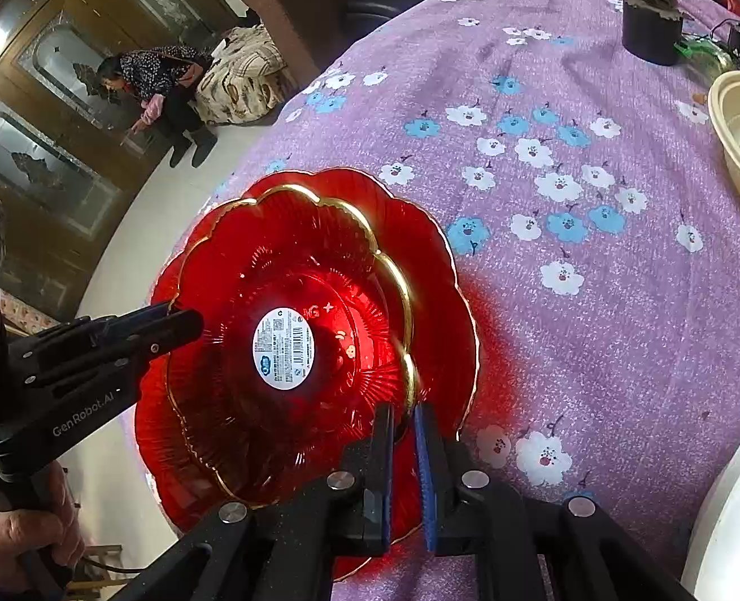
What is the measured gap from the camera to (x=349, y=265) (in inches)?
6.34

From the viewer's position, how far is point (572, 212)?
0.157 m

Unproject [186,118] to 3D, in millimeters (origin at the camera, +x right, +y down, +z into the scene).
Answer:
(-1193, -1170, 1780)

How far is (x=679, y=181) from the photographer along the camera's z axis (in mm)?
134

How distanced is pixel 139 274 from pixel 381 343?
85.67 inches

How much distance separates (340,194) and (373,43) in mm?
234

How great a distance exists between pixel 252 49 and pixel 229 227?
1455mm

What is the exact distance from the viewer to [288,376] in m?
0.174

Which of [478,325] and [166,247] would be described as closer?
[478,325]

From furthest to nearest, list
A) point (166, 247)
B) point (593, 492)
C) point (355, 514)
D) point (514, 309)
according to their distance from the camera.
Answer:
point (166, 247), point (514, 309), point (593, 492), point (355, 514)

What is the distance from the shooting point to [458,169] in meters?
0.189

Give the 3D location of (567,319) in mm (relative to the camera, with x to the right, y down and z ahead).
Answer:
(91, 8, 141)

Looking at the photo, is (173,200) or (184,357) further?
(173,200)

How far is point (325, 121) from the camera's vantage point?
0.247 m

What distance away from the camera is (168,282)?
0.189m

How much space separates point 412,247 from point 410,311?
25 mm

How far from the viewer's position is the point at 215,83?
153.4 cm

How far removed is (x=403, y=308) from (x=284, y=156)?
0.600ft

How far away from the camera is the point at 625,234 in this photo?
0.141m

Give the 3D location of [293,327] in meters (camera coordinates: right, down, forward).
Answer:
(-0.040, 0.014, 0.177)

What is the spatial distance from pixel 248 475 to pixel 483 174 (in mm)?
217

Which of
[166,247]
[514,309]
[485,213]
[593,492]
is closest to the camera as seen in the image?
[593,492]

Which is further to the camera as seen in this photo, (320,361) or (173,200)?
(173,200)
